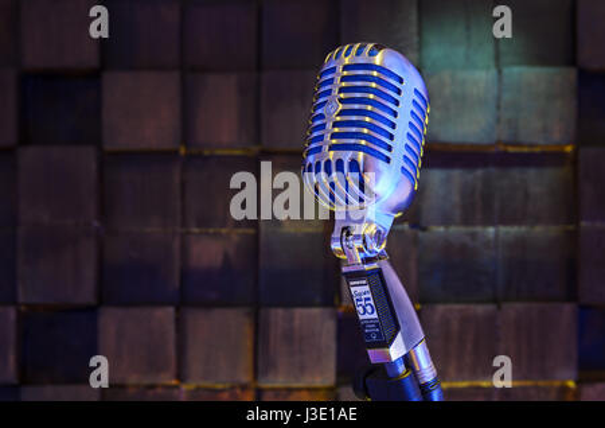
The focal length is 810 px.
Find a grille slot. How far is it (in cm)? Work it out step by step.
Pixel: (369, 92)
Edges: (339, 88), (398, 101)
Span in pixels = √((398 - 339)² + (101 - 88)²) = 60 px
Real span ≈ 3.6 cm
Distance = focal length · real span / span in pixels = 810 · 3.6 / 60 = 48.6 cm
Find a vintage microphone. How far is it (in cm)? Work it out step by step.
Pixel: (373, 199)
Edges: (356, 43), (394, 399)
Span in pixels = √((394 - 356)² + (399 - 43)²) = 358 px
Real span ≈ 21.3 cm
Distance = focal length · real span / span in pixels = 810 · 21.3 / 358 = 48.2 cm
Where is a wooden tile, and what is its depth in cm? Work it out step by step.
Pixel: (541, 339)
Edges: (510, 304), (573, 378)
Span in pixels = √((573 - 510)² + (378 - 304)²) = 97 px
Real span ≈ 10.2 cm
Distance = focal length · real span / span in pixels = 810 · 10.2 / 97 = 85.2 cm
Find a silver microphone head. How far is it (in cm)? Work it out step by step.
Pixel: (366, 131)
Edges: (360, 209), (373, 43)
Span in pixels = √((373 - 360)² + (209 - 43)²) = 167 px
Real span ≈ 9.8 cm
Distance = focal length · real span / span in pixels = 810 · 9.8 / 167 = 47.5 cm
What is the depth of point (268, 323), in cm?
84.5
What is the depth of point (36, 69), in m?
0.862
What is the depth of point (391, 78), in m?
0.477
